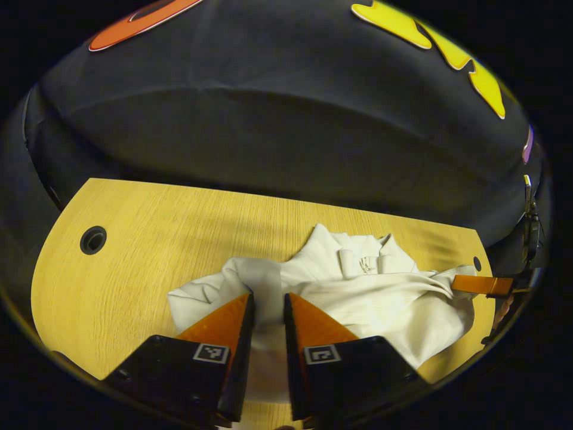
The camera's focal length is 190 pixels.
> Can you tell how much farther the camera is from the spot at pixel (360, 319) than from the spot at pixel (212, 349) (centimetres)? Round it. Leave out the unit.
9
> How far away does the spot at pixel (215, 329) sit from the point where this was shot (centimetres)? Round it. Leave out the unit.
7
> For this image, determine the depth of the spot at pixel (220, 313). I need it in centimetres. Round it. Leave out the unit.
9
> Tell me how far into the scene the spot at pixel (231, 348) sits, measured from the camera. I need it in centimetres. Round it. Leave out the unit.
6
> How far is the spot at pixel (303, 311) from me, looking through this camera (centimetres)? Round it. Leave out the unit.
10
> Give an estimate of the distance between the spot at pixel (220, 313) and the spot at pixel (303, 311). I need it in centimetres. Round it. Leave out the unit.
5
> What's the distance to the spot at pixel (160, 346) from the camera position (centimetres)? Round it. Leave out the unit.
5
